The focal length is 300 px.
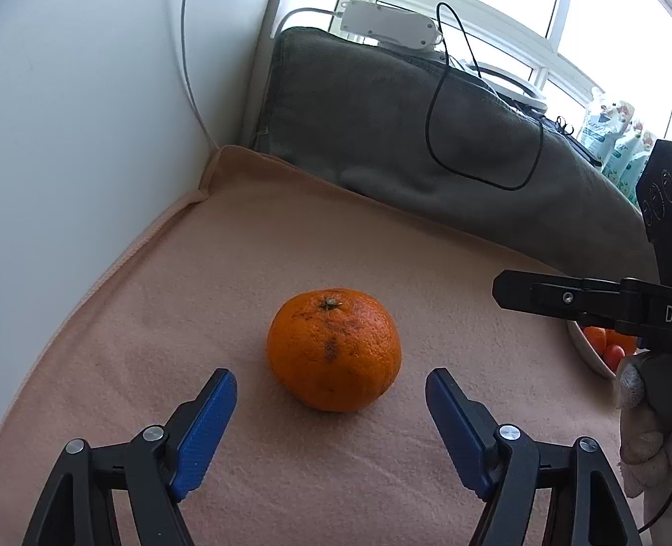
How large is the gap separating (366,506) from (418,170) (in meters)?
0.335

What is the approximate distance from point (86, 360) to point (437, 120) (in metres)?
0.377

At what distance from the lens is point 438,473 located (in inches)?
5.28

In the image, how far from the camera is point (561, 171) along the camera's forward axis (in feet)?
0.966

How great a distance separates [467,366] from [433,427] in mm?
68

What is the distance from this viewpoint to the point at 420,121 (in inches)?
11.67

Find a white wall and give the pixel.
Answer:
[68,138]

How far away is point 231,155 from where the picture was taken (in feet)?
0.965

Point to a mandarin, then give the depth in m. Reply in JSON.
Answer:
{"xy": [334, 349], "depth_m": 0.133}

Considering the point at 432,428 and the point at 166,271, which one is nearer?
the point at 432,428

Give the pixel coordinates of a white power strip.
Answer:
(386, 17)

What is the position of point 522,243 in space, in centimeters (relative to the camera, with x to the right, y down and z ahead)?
(25.9, -4.5, 35.8)

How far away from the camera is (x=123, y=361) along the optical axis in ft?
0.436

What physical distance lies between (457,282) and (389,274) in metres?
0.081

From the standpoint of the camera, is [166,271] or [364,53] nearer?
[166,271]

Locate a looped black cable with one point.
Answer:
[428, 122]

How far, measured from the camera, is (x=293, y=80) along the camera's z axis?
0.294 m

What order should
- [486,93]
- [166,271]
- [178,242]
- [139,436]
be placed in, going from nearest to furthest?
[139,436] < [166,271] < [178,242] < [486,93]

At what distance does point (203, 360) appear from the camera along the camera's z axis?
0.504ft

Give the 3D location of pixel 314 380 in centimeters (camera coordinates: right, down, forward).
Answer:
(-1.0, 4.9, 13.2)

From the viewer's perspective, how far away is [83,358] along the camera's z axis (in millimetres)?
123
